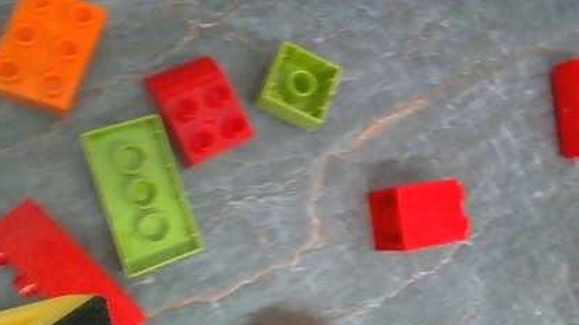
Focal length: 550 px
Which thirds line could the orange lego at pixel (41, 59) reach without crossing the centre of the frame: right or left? left
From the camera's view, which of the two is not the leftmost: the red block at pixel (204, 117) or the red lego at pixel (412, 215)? the red lego
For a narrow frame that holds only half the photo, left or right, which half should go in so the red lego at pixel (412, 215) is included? right
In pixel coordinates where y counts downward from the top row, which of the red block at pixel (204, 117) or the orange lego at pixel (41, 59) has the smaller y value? the orange lego
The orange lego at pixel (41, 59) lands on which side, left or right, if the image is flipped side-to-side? right
